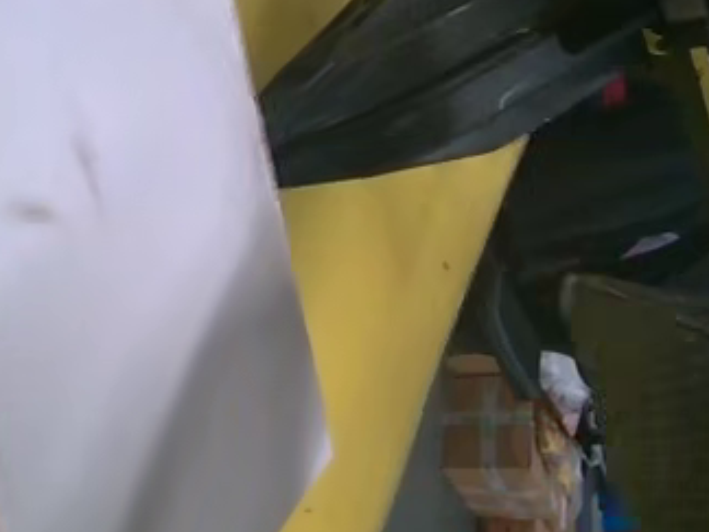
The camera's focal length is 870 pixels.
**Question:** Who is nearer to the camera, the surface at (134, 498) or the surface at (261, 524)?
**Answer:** The surface at (134, 498) is nearer.

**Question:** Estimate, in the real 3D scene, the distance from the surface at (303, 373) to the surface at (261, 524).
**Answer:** Around 21 millimetres.

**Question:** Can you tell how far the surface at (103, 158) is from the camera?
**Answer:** About 79 millimetres from the camera.

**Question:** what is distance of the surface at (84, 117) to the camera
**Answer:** That's 77 millimetres.

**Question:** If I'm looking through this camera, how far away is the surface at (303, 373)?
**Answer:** Looks like 115 millimetres.

